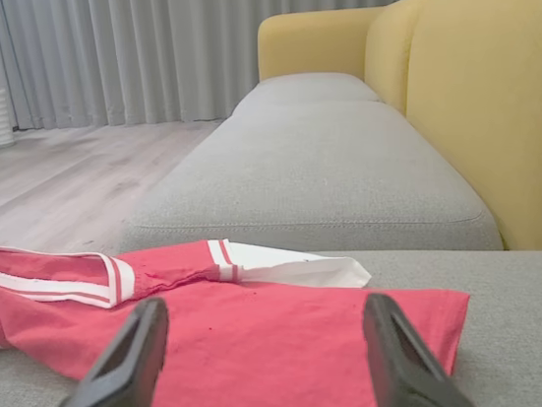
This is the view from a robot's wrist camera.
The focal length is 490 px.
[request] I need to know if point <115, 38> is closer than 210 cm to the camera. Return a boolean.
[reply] False
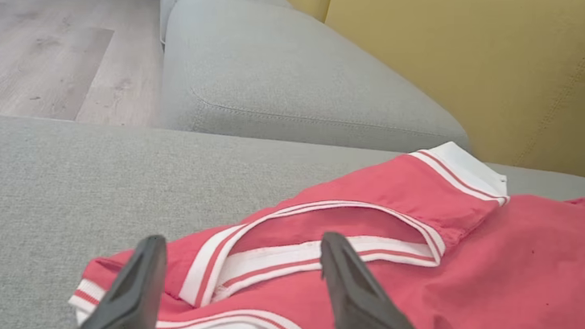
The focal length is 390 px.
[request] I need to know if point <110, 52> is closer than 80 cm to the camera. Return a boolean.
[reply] False
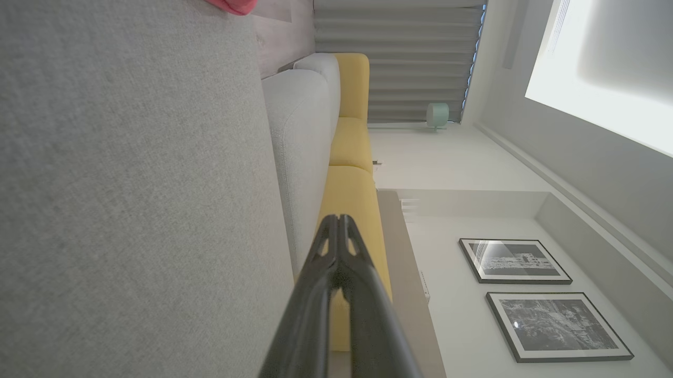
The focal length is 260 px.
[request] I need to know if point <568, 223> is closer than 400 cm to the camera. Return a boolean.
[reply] True
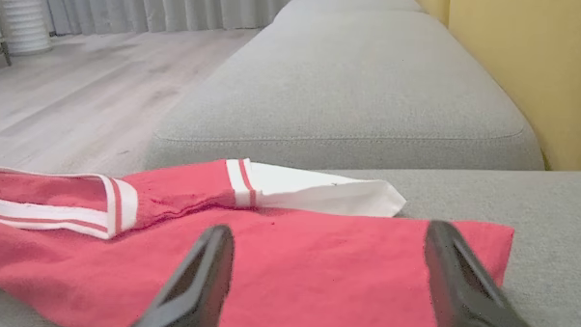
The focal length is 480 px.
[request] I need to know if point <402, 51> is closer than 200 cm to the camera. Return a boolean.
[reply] True
